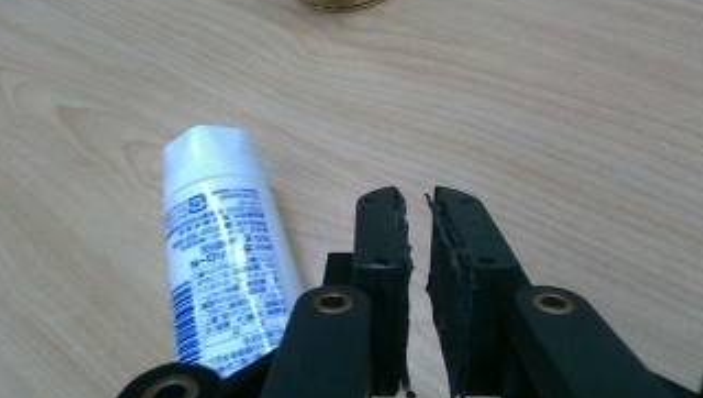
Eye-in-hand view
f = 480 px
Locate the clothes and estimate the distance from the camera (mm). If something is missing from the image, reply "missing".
missing
Point to a tube, then give the depth in mm. If something is missing from the image, reply "missing".
(218, 251), 152 millimeters
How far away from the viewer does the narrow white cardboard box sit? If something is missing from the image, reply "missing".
missing
